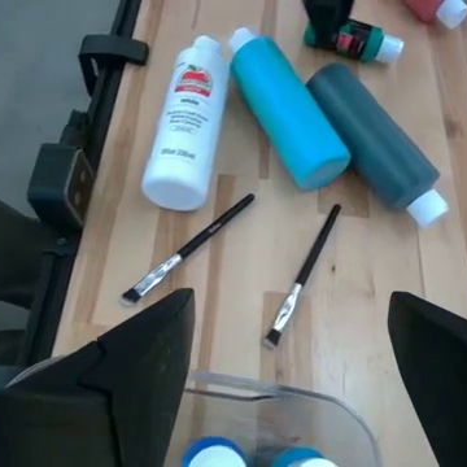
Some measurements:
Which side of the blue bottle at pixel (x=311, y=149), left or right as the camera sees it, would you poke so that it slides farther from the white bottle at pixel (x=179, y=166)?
left
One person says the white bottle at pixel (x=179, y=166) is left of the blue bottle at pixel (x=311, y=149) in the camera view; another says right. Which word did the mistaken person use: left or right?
right
